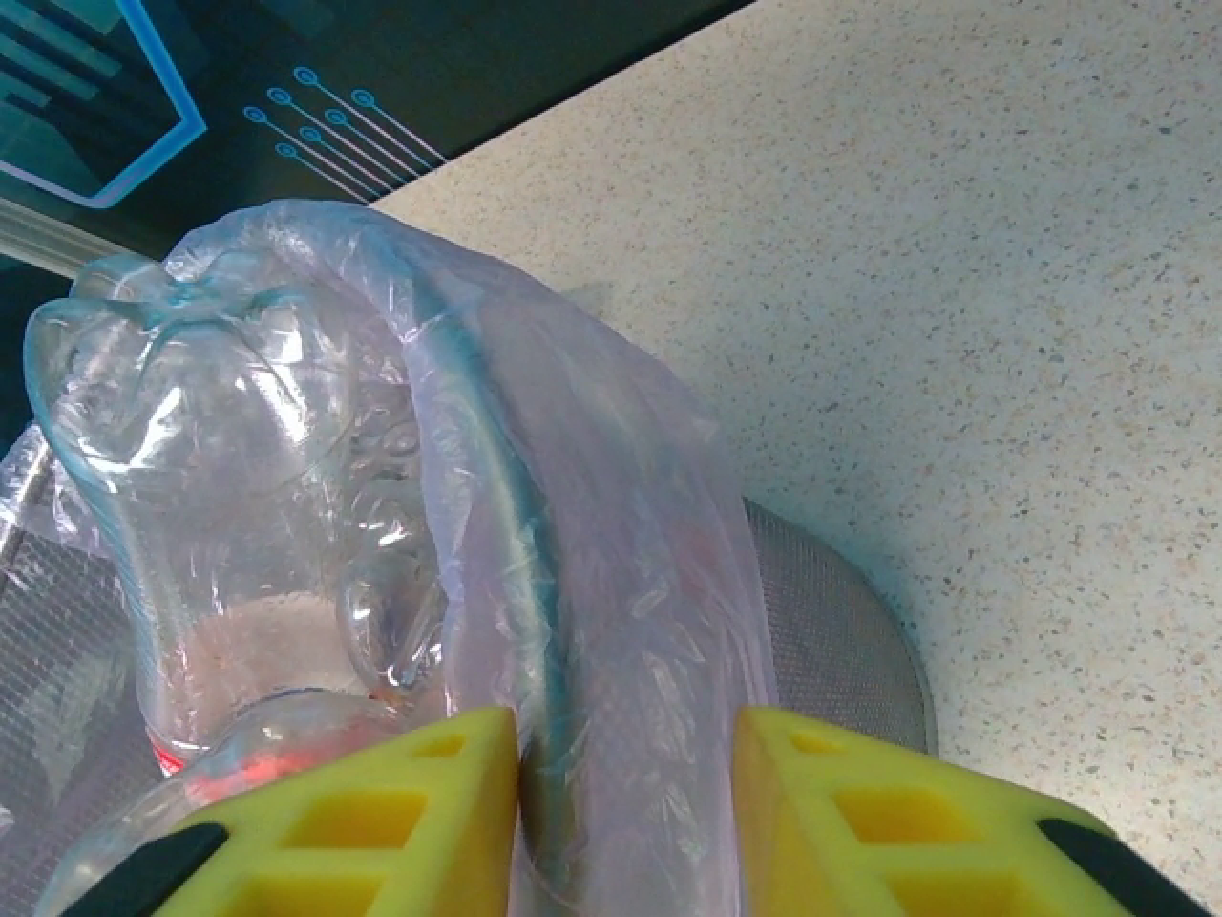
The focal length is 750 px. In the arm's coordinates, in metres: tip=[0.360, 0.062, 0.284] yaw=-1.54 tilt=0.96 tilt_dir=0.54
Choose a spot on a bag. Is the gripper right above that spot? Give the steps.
Bag: at (592, 535)
Spot straight below the gripper: (626, 743)
Offset right in the image ≈ -0.007 m
Offset up in the image ≈ 0.028 m
Image right, in the arm's axes = (cos(yaw), sin(yaw)) = (cos(-1.54), sin(-1.54)) = (0.031, -1.000)
Image up, in the arm's axes = (-sin(yaw), cos(yaw)) = (1.000, 0.031)
Move = offset right * image right + offset up * image up = -0.007 * (0.031, -1.000) + 0.028 * (1.000, 0.031) = (0.028, 0.008) m
New position = tip + move = (0.360, 0.062) + (0.028, 0.008) = (0.388, 0.070) m
Length of the move = sqrt(0.028^2 + 0.008^2) = 0.029 m
Lined up (within 0.02 m)? 0.029 >= 0.02, so no
